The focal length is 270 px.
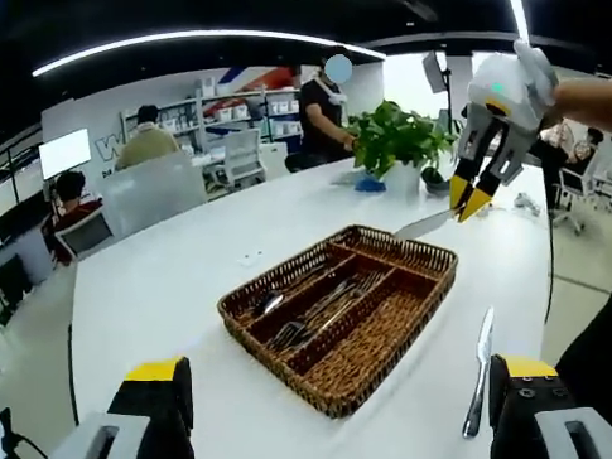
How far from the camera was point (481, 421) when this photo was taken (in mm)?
189

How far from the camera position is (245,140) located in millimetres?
2731

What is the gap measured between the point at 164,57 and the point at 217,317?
17.215ft

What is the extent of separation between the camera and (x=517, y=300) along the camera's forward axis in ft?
1.14

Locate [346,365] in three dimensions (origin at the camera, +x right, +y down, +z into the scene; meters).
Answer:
(0.050, 0.175, 0.311)

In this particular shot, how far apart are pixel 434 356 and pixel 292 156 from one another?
1733 mm

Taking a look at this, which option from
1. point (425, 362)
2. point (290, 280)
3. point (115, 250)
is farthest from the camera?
point (115, 250)

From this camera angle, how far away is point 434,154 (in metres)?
0.78

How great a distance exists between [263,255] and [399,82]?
18.858 ft

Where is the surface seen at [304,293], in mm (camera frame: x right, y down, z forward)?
(-3, 99, 410)

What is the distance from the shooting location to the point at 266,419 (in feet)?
0.82

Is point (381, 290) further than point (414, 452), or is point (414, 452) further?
point (381, 290)

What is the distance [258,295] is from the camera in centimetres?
44.9

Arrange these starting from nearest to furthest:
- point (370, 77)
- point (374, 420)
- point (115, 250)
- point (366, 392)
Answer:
point (374, 420) → point (366, 392) → point (115, 250) → point (370, 77)

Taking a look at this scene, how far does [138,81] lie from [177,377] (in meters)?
5.63

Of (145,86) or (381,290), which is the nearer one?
(381,290)

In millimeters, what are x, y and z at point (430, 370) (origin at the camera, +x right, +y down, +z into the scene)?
(157, 178, 278)

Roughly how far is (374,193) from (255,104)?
3389mm

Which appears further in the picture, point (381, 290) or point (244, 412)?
point (381, 290)

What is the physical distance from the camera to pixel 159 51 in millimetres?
3348

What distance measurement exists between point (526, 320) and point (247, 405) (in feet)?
1.43

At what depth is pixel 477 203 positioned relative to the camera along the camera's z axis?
0.24m

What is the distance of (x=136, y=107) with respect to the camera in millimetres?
3914
